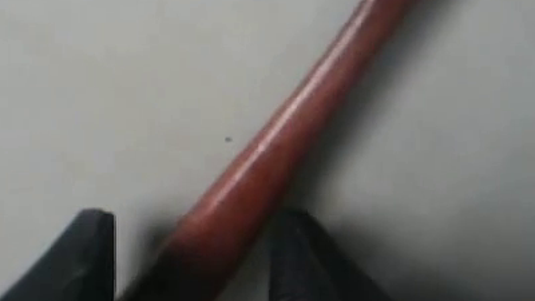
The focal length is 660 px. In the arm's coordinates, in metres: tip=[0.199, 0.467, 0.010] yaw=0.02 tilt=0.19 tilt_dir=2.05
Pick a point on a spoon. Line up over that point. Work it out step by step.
Spoon: pixel (308, 110)
Going straight down, the gripper lands at: (195, 257)
Error right in the picture ≈ 0.019 m
Error up in the picture ≈ 0.028 m
Picture right, in the arm's axes = (cos(yaw), sin(yaw)) = (cos(0.02), sin(0.02)) = (1.000, 0.020)
Picture up, in the arm's axes = (-sin(yaw), cos(yaw)) = (-0.020, 1.000)
Move = error right × picture right + error up × picture up = 0.019 × (1.000, 0.020) + 0.028 × (-0.020, 1.000) = (0.018, 0.028) m
Target = tip + move = (0.199, 0.467) + (0.018, 0.028) = (0.217, 0.495) m
Distance to move = √(0.018² + 0.028²) = 0.033 m
Lined up already (within 0.02 m)? 0.033 ≥ 0.02, so no
